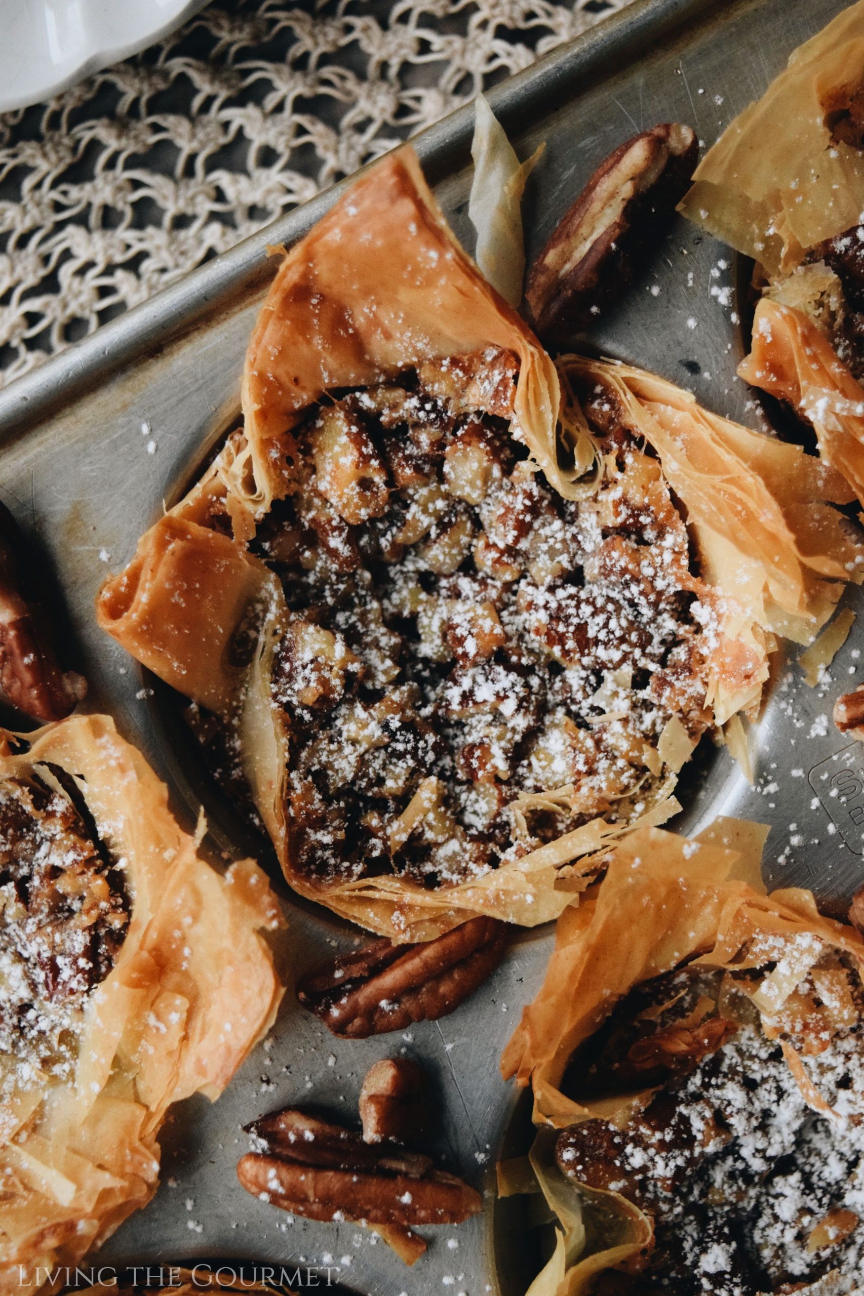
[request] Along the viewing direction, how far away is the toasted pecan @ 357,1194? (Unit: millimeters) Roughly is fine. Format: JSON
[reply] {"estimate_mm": 192}
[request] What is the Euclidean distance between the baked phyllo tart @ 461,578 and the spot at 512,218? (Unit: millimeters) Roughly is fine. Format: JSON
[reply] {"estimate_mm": 44}
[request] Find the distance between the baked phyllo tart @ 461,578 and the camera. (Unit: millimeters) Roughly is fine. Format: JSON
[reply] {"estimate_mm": 200}
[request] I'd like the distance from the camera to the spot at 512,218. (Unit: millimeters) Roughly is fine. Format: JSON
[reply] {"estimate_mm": 196}
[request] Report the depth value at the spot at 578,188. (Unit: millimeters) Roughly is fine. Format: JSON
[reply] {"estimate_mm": 197}
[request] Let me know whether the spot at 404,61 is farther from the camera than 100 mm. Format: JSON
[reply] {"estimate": true}
